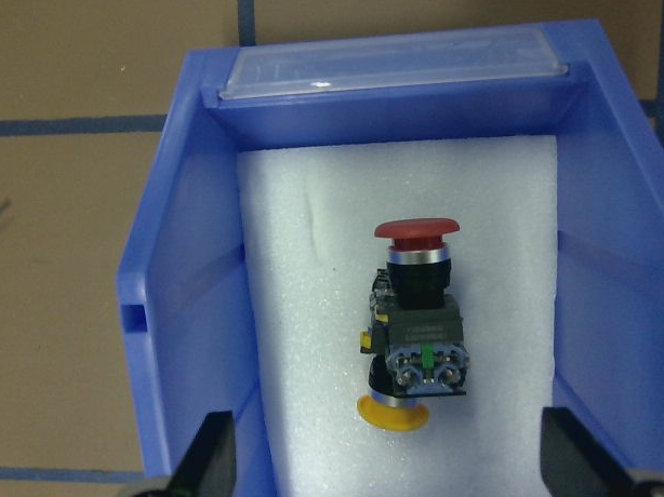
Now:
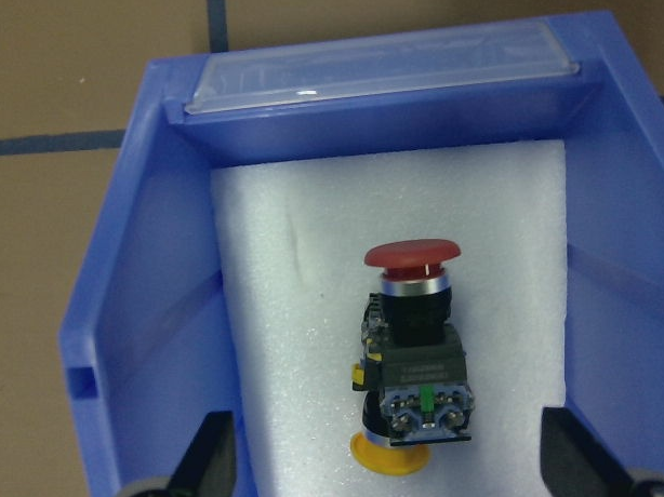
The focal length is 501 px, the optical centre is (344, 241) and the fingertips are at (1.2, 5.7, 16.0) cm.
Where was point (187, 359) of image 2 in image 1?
[214, 318]
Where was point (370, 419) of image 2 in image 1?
[376, 380]
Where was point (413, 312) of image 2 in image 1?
[416, 279]
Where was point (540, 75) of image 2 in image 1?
[533, 74]
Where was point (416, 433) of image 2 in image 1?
[418, 388]
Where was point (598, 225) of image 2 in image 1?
[582, 211]
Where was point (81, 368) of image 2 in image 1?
[134, 306]
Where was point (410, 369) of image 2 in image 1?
[413, 329]
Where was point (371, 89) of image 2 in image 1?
[383, 82]
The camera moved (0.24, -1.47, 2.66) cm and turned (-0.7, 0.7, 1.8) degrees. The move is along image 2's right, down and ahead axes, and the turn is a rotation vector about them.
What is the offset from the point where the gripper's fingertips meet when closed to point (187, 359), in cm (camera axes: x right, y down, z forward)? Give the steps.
Same point in image 1: (214, 318)
Lens distortion: small
Corrected for the turn = (214, 318) rotated by (0.7, -0.7, -1.8) degrees = (210, 316)
Shift in y = 316 - 359 = -43 px
Pixels from centre = 316 - 241 = 75 px
Depth = (focal length * move down - pixels from centre * move ahead) / shift = (501 * (-1.47) - 75 * 2.66) / (-43) = (-736.47 - 199.5) / (-43) = -935.97 / (-43) = 21.8 cm
Right of the camera = (x - centre x) * depth / focal length = (187 - 344) * 21.8 / 501 = -6.8 cm
Down from the camera = (y - centre y) * depth / focal length = (359 - 241) * 21.8 / 501 = 5.1 cm
Offset = (right, down, depth) - fingertips = (-6.8, 5.1, 21.8) - (1.2, 5.7, 16.0) = (-8.0, -0.6, 5.8) cm
Would the fingertips close on that exact spot? no
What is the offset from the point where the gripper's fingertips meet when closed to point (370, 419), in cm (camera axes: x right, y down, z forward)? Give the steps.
Same point in image 1: (376, 380)
Lens distortion: small
Corrected for the turn = (376, 380) rotated by (0.7, -0.7, -1.8) degrees = (374, 372)
Shift in y = 372 - 419 = -47 px
Pixels from centre = 372 - 241 = 131 px
Depth = (focal length * move down - pixels from centre * move ahead) / shift = (501 * (-1.47) - 131 * 2.66) / (-47) = (-736.47 - 348.46) / (-47) = -1084.93 / (-47) = 23.1 cm
Right of the camera = (x - centre x) * depth / focal length = (370 - 344) * 23.1 / 501 = 1.2 cm
Down from the camera = (y - centre y) * depth / focal length = (419 - 241) * 23.1 / 501 = 8.2 cm
Offset = (right, down, depth) - fingertips = (1.2, 8.2, 23.1) - (1.2, 5.7, 16.0) = (0.0, 2.5, 7.1) cm
Would the fingertips close on that exact spot? no
